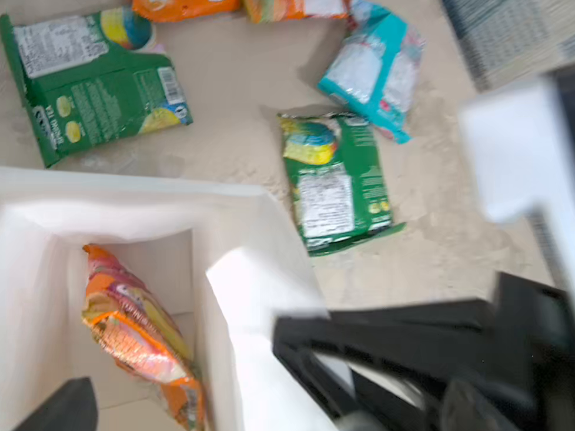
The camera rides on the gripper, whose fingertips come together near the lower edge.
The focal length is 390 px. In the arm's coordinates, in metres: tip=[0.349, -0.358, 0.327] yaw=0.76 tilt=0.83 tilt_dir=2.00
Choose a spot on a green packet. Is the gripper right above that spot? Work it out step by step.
Green packet: at (95, 79)
Where the gripper would land: (152, 335)
Error right in the image ~ -0.072 m
Error up in the image ~ 0.217 m
Image right, in the arm's axes = (cos(yaw), sin(yaw)) = (cos(0.76), sin(0.76)) = (0.725, 0.689)
Image up, in the arm's axes = (-sin(yaw), cos(yaw)) = (-0.689, 0.725)
Move = error right * image right + error up * image up = -0.072 * (0.725, 0.689) + 0.217 * (-0.689, 0.725) = (-0.202, 0.108) m
Target = tip + move = (0.349, -0.358) + (-0.202, 0.108) = (0.147, -0.250) m
Length of the move = sqrt((-0.202)**2 + 0.108**2) = 0.229 m
Lined up (within 0.02 m)? 0.229 >= 0.02, so no
